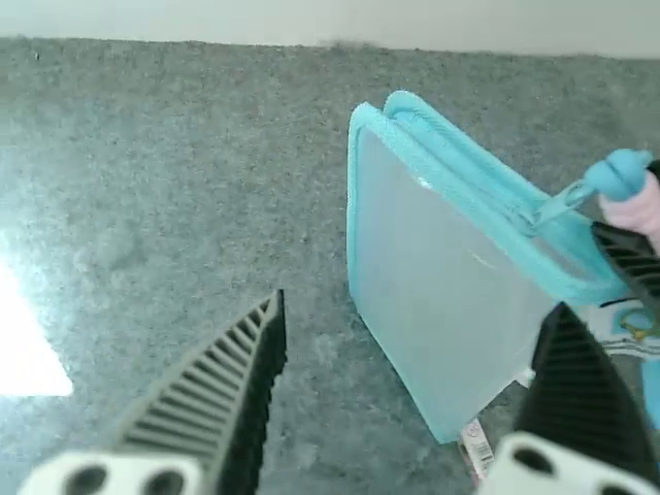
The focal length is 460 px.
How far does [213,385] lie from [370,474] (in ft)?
0.858

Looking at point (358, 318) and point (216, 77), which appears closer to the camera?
point (358, 318)

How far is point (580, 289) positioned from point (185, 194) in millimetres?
332

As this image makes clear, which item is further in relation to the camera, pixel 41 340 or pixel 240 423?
pixel 41 340

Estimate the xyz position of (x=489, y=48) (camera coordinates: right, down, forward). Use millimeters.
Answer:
(176, -219, 511)

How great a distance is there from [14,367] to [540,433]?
35.7cm

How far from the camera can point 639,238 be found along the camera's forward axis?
13.3 centimetres

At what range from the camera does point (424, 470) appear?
32.0 centimetres

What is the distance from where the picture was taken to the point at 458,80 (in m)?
0.495

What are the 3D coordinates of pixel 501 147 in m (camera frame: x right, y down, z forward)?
(0.168, -0.098, 0.454)

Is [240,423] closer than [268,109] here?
Yes

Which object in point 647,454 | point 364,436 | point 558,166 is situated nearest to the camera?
point 647,454

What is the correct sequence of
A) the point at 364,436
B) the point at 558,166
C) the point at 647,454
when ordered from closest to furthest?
1. the point at 647,454
2. the point at 364,436
3. the point at 558,166

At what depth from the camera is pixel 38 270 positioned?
35.9cm

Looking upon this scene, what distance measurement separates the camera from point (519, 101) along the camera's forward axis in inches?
19.15

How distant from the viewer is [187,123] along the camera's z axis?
44.0cm

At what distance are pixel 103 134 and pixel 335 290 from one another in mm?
257

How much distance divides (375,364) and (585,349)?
0.255 meters

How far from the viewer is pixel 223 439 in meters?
0.081

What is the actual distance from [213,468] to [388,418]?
0.913 feet

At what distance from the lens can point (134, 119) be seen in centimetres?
43.7

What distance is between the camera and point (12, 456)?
0.994ft

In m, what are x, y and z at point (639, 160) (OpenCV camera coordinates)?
(0.085, -0.024, 0.128)
